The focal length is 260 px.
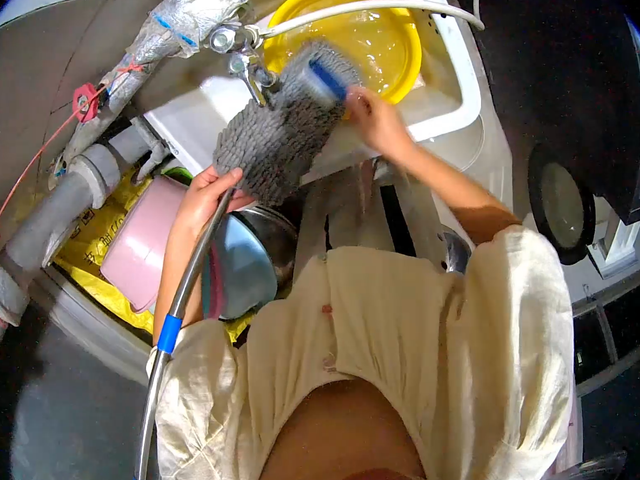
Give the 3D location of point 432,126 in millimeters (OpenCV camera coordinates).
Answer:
(191, -195, 376)

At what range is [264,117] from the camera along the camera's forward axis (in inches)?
14.41

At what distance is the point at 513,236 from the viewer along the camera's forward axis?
0.21m

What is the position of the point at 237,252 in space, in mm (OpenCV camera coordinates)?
(-197, 29, 592)

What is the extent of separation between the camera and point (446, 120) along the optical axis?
36.8 cm

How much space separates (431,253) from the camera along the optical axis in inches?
20.69

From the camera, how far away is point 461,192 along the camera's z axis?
0.31m

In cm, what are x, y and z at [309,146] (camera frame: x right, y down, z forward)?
(-1.7, -15.4, 40.5)

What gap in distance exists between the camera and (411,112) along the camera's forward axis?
1.659 feet

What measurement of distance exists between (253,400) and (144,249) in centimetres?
39.4

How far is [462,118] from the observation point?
1.185ft

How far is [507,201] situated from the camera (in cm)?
116.1

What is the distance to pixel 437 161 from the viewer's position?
0.33 meters

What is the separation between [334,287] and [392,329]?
0.263 feet
